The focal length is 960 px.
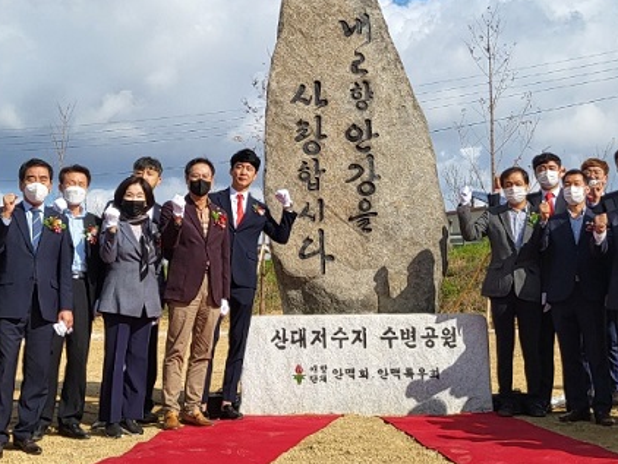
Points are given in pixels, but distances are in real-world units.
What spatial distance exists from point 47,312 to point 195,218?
1116 millimetres

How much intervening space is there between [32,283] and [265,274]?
11152mm

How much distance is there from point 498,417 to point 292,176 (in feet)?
7.56

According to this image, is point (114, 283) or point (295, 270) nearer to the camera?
point (114, 283)

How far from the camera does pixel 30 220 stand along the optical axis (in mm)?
5847

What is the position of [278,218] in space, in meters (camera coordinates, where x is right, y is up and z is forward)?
(-0.22, 0.10, 6.97)

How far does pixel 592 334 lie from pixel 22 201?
370cm

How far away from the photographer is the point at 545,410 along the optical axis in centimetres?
663

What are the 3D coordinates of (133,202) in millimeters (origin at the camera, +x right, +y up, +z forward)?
(-1129, 193, 6226)

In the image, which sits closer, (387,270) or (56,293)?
(56,293)

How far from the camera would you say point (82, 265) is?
6463mm

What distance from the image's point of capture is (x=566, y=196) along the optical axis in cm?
641

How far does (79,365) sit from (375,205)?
2.41 m

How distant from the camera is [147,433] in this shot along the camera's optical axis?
6.22 meters

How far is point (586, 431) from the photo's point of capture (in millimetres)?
6000

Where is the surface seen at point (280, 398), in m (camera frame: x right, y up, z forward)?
(-0.20, -1.15, 6.83)

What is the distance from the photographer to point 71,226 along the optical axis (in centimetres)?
636

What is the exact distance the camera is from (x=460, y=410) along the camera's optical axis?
672 centimetres

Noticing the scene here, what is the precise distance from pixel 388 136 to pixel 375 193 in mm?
452

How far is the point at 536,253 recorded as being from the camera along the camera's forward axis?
6.45 meters
